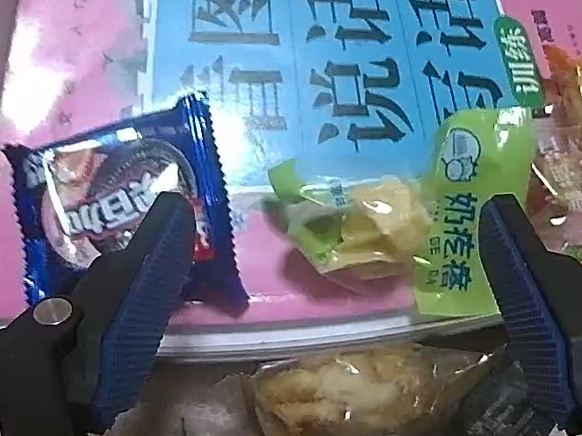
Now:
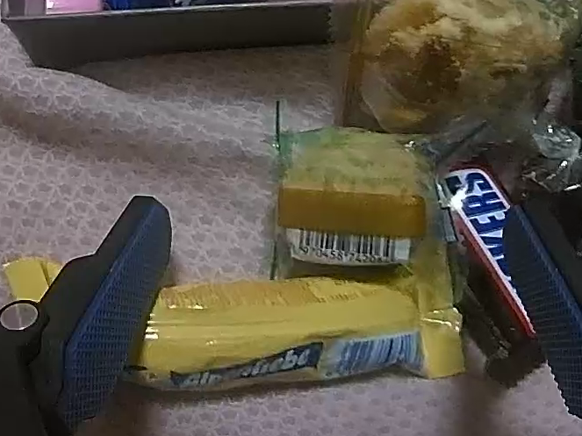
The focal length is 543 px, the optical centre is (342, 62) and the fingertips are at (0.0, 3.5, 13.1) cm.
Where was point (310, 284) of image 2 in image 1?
out of view
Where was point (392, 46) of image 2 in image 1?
[277, 413]
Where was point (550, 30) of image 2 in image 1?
[438, 390]
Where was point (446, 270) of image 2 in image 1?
out of view
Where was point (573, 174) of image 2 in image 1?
out of view
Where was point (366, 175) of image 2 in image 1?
out of view
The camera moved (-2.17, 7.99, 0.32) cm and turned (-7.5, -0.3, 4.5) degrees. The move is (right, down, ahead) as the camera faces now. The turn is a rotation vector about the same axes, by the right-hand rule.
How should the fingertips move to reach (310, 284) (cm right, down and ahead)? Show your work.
In image 1: out of view, so can't triangulate
Estimated depth ≈ 11.9 cm
Right of the camera ≈ -0.7 cm
Down from the camera ≈ 5.2 cm
From the fingertips = (right, down, depth) − fingertips = (-0.7, 5.2, 11.9) − (0.0, 3.5, 13.1) = (-0.7, 1.7, -1.2) cm
Between the fingers? maybe
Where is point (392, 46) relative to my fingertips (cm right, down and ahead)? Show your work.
In image 1: (277, 413)
Lens distortion: too large to triangulate
Estimated depth ≈ 12.7 cm
Right of the camera = (x − centre x) × depth / focal length = (392 − 342) × 12.7 / 543 = 1.2 cm
Down from the camera = (y − centre y) × depth / focal length = (46 − 62) × 12.7 / 543 = -0.4 cm
From the fingertips = (right, down, depth) − fingertips = (1.2, -0.4, 12.7) − (0.0, 3.5, 13.1) = (1.2, -3.9, -0.4) cm
Between the fingers? no
